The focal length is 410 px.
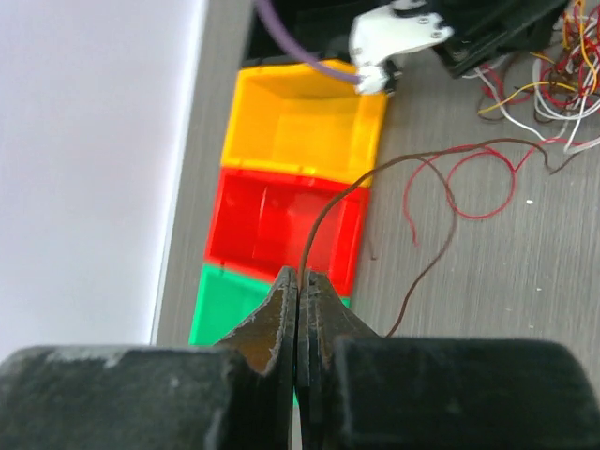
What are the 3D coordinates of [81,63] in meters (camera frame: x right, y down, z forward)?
(-0.302, -0.223, 0.565)

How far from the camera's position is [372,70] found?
0.34 m

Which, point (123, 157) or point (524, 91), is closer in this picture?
point (524, 91)

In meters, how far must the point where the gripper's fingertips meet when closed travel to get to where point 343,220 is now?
0.29

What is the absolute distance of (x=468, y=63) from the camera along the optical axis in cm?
31.8

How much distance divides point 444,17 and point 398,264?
244 millimetres

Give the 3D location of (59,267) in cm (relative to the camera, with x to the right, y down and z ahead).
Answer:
(-33.6, 6.0, 57.4)

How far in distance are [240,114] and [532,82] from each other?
0.32 m

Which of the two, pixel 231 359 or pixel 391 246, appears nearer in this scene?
pixel 231 359

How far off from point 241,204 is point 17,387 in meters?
0.50

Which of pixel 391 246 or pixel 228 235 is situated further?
pixel 228 235

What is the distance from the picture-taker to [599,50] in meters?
0.35

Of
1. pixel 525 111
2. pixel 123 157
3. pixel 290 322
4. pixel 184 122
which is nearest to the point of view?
pixel 290 322

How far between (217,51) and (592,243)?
0.57 m

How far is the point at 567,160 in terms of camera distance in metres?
0.36

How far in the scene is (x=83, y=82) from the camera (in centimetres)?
57.0

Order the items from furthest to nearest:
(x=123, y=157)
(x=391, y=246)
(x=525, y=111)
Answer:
(x=123, y=157) → (x=391, y=246) → (x=525, y=111)

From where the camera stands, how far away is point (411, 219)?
438 mm

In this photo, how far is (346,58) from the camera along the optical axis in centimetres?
41.9

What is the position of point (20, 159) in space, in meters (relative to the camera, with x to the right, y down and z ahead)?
(-0.355, -0.083, 0.521)

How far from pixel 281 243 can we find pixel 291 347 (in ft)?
1.50

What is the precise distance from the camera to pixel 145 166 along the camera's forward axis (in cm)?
65.9

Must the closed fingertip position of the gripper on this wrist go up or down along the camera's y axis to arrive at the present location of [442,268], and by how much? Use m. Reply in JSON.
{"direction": "down", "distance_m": 0.026}

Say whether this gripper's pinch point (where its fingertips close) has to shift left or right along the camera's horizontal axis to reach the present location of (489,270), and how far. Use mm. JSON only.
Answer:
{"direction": "right", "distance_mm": 183}

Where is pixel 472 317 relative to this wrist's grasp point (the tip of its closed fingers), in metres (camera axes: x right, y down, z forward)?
(0.169, 0.072, 0.243)

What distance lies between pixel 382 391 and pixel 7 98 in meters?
0.62

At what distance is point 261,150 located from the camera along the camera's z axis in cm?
53.5
